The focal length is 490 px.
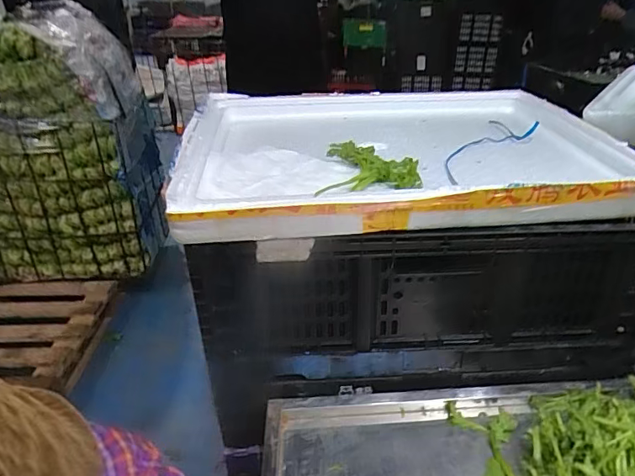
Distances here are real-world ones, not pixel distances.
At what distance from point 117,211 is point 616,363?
1.934 m

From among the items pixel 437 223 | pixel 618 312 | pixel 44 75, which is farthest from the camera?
pixel 44 75

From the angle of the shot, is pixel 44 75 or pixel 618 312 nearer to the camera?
pixel 618 312

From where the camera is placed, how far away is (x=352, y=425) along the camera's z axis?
0.650 m

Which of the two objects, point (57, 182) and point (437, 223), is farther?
point (57, 182)

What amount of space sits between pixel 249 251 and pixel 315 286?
94 mm

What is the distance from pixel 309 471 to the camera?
0.574 m

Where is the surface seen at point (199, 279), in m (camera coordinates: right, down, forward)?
(-0.139, 0.050, 0.594)

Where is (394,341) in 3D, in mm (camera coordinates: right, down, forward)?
(102, 138, 639)

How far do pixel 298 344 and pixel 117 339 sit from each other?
5.207 feet

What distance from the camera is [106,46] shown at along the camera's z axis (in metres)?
2.301

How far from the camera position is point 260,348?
0.649 m

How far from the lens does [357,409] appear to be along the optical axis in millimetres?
638

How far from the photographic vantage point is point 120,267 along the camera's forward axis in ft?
7.041

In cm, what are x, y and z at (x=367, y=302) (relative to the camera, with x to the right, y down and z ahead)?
(6.4, 8.1, 61.3)

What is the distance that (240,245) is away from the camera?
0.562m

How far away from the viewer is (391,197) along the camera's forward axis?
541 millimetres

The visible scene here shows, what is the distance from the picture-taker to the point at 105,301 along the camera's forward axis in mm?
2025

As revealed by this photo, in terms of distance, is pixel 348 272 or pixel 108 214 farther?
pixel 108 214

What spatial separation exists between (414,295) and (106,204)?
1.802 m

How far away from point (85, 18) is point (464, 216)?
2.313 m

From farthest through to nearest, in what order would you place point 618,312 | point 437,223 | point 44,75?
1. point 44,75
2. point 618,312
3. point 437,223

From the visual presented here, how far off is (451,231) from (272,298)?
0.233 meters
